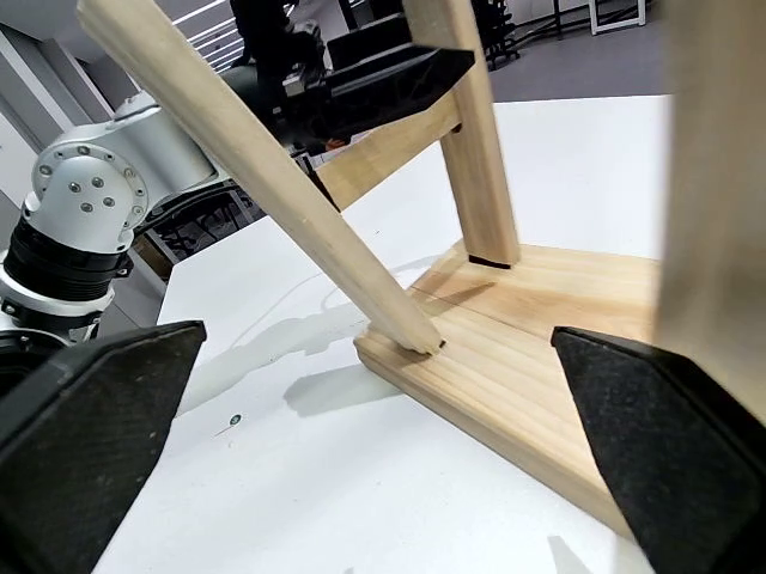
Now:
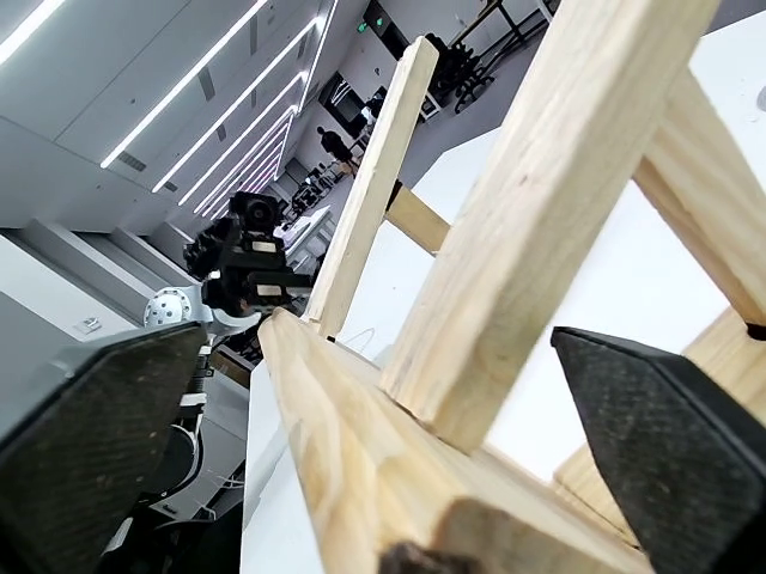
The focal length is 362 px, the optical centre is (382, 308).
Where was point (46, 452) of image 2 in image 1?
on the gripper
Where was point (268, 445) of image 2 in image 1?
hidden
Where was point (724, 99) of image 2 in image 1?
out of view
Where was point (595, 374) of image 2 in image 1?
on the gripper
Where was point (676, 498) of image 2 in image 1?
on the gripper
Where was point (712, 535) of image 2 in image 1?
on the gripper
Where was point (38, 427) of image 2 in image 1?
on the gripper
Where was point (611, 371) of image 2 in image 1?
on the gripper
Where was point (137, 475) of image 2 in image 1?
on the gripper
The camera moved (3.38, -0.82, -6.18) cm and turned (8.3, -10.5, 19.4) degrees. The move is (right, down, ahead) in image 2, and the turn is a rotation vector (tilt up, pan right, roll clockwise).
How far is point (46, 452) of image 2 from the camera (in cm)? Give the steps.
Match in image 1: it moves with the camera, so can't triangulate
Estimated depth ≈ 5.0 cm
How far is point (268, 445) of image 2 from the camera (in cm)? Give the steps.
Match in image 1: hidden, so can't triangulate
Estimated depth ≈ 52.8 cm
